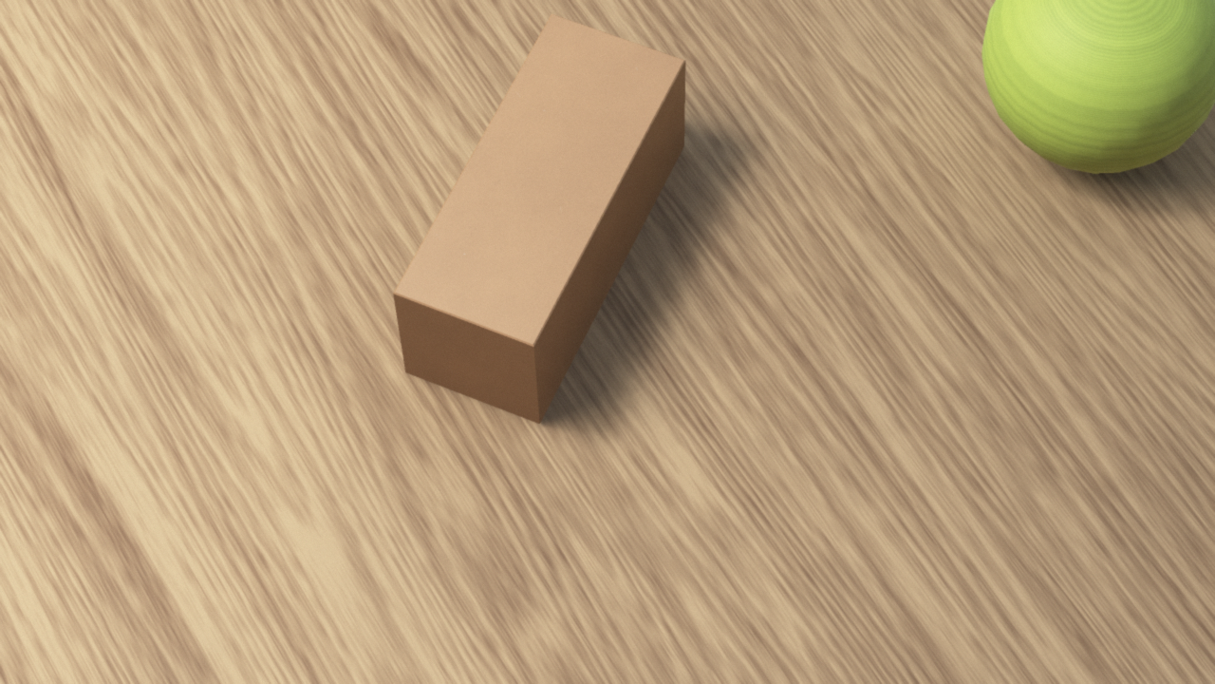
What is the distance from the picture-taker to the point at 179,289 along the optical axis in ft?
2.728

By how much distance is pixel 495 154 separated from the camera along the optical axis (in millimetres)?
800

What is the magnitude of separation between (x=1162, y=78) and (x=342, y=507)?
0.881ft

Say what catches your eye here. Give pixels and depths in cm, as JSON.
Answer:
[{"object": "block", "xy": [542, 218], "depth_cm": 78.8}]

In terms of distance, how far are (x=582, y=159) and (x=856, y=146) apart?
0.102 metres

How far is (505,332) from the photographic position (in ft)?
2.523

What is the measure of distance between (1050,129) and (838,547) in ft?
0.461

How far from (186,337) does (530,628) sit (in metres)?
0.142

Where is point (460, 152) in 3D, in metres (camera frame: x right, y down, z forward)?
(-0.046, -0.059, 0.856)

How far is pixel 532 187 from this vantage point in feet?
2.604

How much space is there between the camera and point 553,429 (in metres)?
0.805

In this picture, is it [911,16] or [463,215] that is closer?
[463,215]

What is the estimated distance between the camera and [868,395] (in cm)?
80.9

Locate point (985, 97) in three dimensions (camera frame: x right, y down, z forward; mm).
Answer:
(119, -77, 863)

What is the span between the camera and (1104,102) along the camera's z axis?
2.621 feet

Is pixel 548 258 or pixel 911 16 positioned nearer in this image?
pixel 548 258

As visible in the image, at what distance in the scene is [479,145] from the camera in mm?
802

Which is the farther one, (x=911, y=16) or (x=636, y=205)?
(x=911, y=16)
